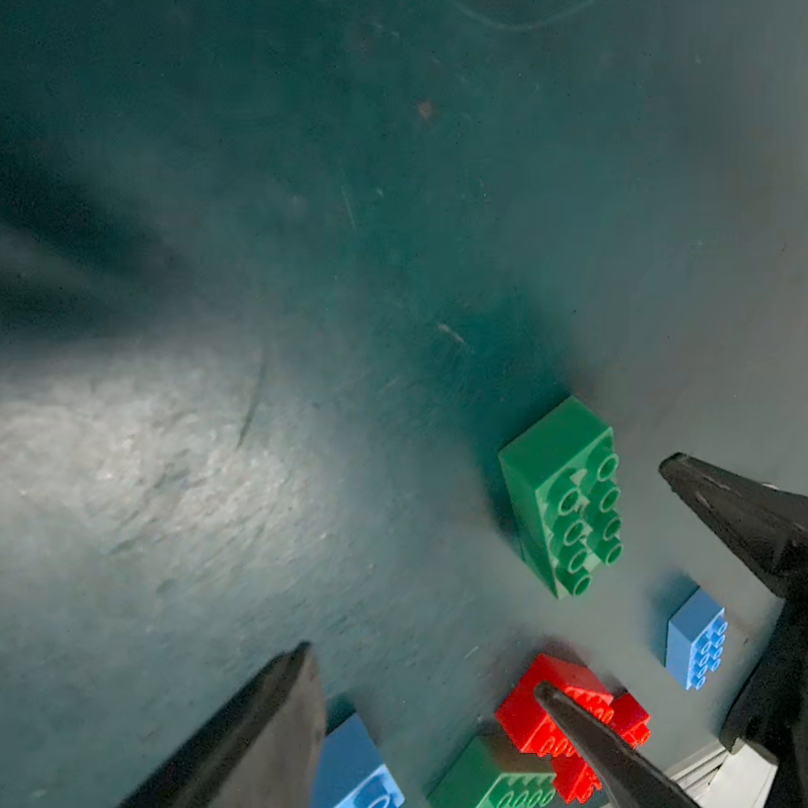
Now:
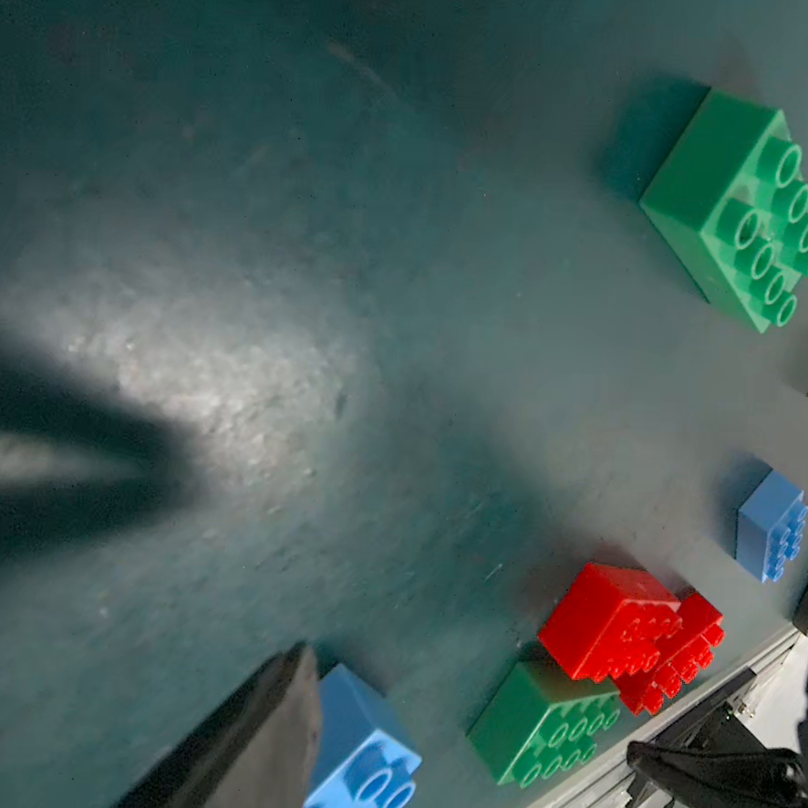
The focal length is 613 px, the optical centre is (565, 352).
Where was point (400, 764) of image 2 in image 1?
[393, 797]
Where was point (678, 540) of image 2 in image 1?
[615, 643]
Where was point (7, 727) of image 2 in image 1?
[163, 725]
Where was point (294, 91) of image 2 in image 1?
[417, 349]
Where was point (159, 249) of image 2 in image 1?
[332, 432]
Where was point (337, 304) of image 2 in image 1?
[412, 460]
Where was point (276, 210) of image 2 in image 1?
[393, 409]
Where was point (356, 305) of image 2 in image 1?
[422, 461]
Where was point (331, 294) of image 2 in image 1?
[410, 454]
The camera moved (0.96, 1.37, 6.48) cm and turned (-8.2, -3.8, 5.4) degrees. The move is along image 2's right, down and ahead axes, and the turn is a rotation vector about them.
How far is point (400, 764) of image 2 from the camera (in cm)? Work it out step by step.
Match in image 1: (393, 797)
Lens distortion: small, but non-square pixels can throw off triangulation
Estimated depth: about 14.7 cm
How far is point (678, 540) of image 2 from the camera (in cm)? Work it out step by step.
Match in image 1: (615, 643)
Lens distortion: small, but non-square pixels can throw off triangulation
Estimated depth: about 27.5 cm
